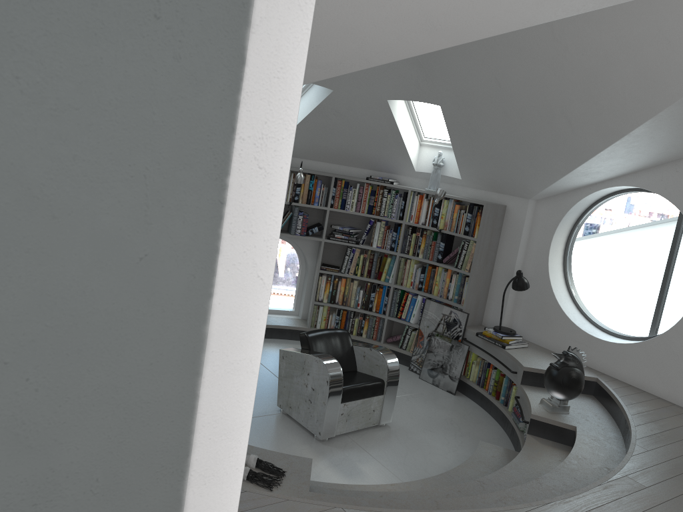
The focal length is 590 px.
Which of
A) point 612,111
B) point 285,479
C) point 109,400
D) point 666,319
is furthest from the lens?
point 666,319

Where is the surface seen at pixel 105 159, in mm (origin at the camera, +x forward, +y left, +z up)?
(1228, 491, 163)

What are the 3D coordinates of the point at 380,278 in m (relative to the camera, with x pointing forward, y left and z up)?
(7.06, -0.47, -0.48)

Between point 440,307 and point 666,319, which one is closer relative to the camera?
point 440,307

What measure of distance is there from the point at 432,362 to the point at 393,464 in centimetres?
200

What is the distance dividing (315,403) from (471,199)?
9.51 feet

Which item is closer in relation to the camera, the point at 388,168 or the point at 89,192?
the point at 89,192

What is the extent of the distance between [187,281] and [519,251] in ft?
17.7

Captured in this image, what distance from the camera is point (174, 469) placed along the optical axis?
58.3 inches

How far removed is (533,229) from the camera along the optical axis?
248 inches

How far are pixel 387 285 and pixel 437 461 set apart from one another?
2.51 meters

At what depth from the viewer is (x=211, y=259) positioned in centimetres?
141

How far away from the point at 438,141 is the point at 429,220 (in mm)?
916

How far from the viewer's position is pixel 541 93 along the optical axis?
456cm

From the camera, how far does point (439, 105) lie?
5672 millimetres

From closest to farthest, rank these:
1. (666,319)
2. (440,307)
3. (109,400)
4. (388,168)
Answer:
(109,400)
(440,307)
(388,168)
(666,319)

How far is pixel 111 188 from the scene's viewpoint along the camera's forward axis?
125cm

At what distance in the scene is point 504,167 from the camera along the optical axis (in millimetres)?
5956

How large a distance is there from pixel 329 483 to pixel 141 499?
2708 millimetres

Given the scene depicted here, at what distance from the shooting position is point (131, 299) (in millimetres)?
1324

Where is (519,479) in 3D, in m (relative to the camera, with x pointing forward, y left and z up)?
(4.06, -1.22, -1.65)

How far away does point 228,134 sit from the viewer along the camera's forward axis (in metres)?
1.37

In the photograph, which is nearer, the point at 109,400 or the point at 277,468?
the point at 109,400
